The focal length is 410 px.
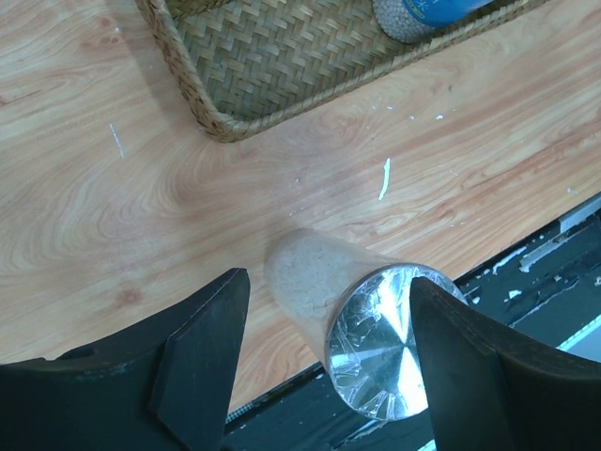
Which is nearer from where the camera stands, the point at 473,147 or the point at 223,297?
the point at 223,297

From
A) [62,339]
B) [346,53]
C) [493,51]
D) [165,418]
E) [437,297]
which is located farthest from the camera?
[493,51]

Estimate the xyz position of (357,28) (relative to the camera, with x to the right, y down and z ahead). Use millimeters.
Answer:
(43, -149, 304)

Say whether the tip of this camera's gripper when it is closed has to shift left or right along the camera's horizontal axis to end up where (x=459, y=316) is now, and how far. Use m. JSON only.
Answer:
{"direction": "right", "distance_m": 0.029}

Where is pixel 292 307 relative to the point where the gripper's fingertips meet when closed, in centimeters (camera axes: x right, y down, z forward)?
(-1.4, 2.8, 8.8)

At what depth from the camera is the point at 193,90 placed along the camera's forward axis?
0.235 m

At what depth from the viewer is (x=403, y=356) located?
16.6cm

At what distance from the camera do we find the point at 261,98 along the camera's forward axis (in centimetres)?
29.0

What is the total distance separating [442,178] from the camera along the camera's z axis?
339mm

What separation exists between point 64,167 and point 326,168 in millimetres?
174

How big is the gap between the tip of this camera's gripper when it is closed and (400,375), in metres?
0.057

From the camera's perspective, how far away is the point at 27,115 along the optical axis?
25.6cm

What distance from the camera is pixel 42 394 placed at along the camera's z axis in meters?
0.048

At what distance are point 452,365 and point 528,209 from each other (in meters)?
0.330

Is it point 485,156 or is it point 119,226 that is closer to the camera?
point 119,226

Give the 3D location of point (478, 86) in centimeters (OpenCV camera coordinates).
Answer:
(15.3, -11.9, 33.9)

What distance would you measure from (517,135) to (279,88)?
222mm

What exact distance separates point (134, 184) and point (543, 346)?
0.258 meters

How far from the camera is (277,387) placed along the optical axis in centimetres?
32.2

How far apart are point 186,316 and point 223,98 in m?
0.215

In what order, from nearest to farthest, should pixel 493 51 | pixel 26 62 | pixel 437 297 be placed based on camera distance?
pixel 437 297, pixel 26 62, pixel 493 51

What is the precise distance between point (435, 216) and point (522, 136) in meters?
0.116

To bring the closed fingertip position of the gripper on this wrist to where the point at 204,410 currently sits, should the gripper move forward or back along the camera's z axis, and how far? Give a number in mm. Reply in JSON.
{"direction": "back", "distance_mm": 48}

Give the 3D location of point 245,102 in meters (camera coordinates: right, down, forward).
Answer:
(-0.038, -0.086, 0.288)

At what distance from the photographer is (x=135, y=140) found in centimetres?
27.3

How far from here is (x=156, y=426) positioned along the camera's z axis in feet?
0.246

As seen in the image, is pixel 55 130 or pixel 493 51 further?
pixel 493 51
